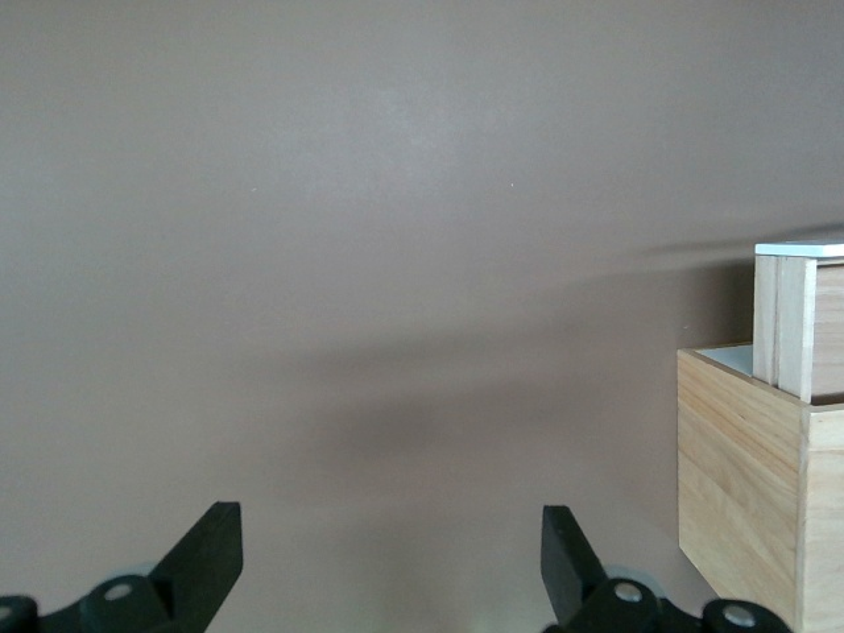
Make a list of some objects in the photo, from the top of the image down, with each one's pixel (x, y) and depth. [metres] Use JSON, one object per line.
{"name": "light wooden box", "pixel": [798, 334], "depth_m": 0.417}
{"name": "light wooden box", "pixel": [761, 497], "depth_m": 0.459}

